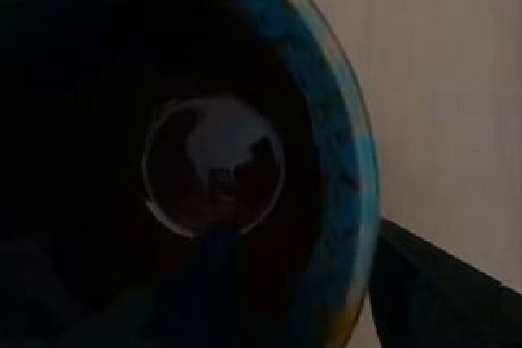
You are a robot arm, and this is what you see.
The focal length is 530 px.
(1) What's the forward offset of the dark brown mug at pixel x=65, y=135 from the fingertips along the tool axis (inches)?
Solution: 1.7 in or so.
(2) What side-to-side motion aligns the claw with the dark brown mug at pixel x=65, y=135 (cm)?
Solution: 6.5 cm to the left, roughly.
